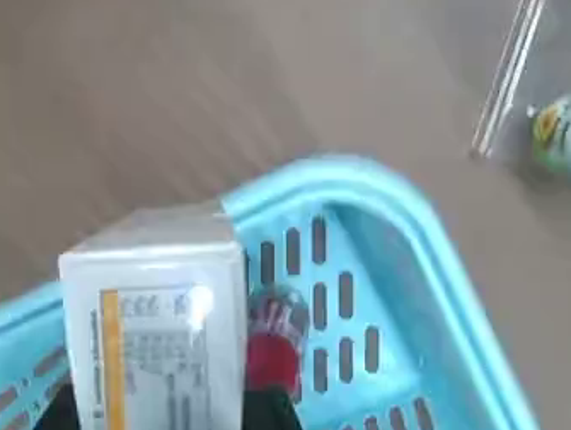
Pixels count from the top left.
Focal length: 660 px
I need to know which is nearer the camera, the cookies located at [164, 379] or the point at [314, 234]. Reply in plain English.
Looking at the cookies located at [164, 379] and the point at [314, 234], what sits nearer the lens is the cookies located at [164, 379].
Would you say the point at [132, 207] is behind the point at [234, 331], depth-wise, from the camera's view? (Y/N)
Y
Give me the range from the camera to the point at [144, 17]. I need it in cm. Reply in plain English.
The distance from the camera to the point at [144, 17] is 49.3 cm.
How far does the camera sit from the point at [312, 372], in cm? Reply in plain English.
The point at [312, 372] sits 52.9 cm from the camera.
So how far away from us is the point at [537, 360] in this picture, in cm? Reply in plain English.
The z-distance from the camera to the point at [537, 360] is 51.9 cm.
